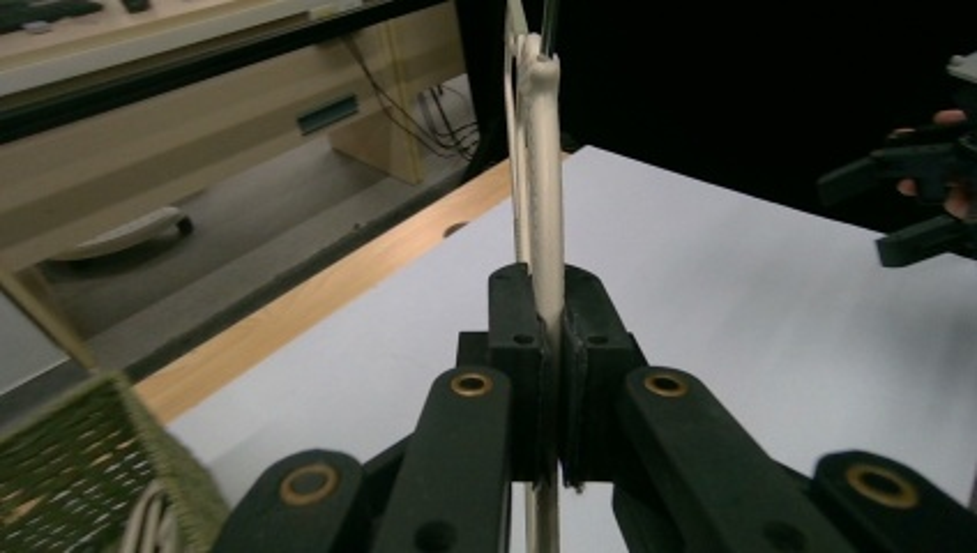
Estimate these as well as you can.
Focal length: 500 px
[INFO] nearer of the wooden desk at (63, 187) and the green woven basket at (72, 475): The green woven basket
